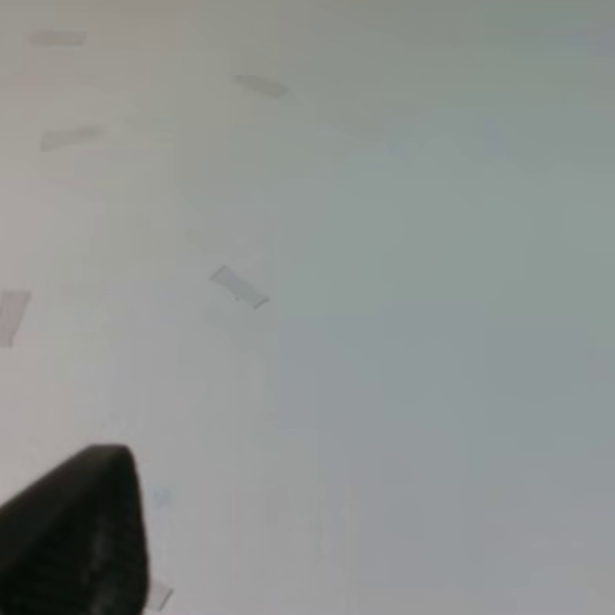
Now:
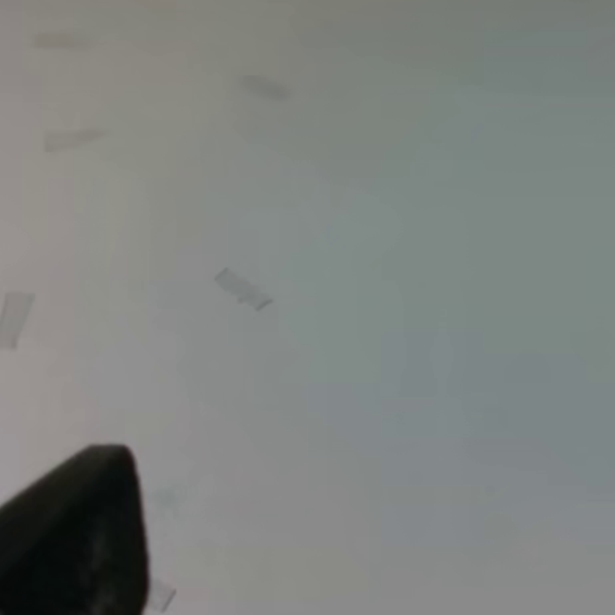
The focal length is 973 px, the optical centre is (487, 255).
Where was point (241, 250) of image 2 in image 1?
[238, 249]
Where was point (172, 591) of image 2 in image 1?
[169, 591]
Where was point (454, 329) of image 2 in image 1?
[452, 327]
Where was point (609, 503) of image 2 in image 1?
[608, 503]
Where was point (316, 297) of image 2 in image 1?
[314, 295]
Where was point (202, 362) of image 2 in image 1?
[199, 361]
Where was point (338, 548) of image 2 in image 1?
[336, 548]
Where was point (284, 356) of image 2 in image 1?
[281, 355]
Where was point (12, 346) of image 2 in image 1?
[7, 345]
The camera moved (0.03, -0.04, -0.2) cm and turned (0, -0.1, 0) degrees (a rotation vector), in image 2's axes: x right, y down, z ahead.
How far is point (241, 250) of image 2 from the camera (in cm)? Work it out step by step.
Match in image 1: (238, 249)
Lens distortion: small
Without the rotation = (238, 249) rotated by (0, 0.1, 0) degrees = (240, 249)
Parallax in x = 240 - 241 = -1 px, too small to triangulate
Estimated depth ≈ 47.8 cm
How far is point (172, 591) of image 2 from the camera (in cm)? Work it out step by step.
Match in image 1: (169, 591)
Lens distortion: small
Without the rotation = (169, 591) rotated by (0, 0.1, 0) degrees = (171, 591)
Parallax in x = 171 - 172 = -1 px, too small to triangulate
Estimated depth ≈ 37.1 cm
